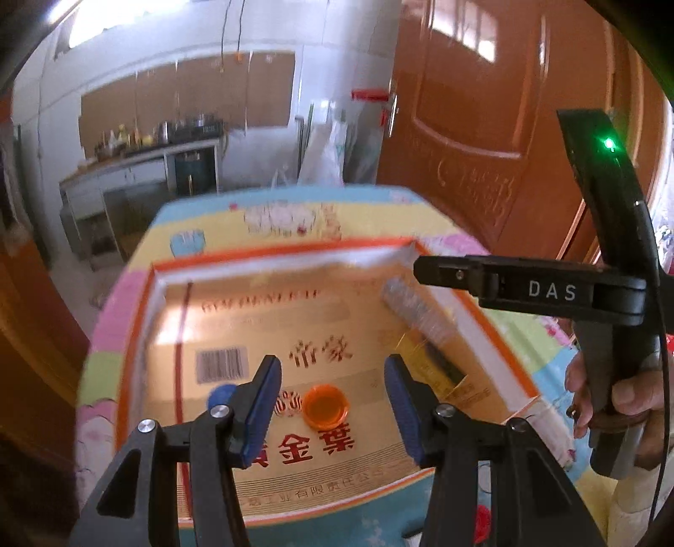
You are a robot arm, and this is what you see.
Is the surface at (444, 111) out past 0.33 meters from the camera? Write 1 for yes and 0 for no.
1

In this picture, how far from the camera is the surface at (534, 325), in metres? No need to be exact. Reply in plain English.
The camera sees the surface at (534, 325) at a depth of 0.25 meters.

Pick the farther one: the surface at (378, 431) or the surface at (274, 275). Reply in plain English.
Of the pair the surface at (378, 431) and the surface at (274, 275), the one farther out is the surface at (274, 275).

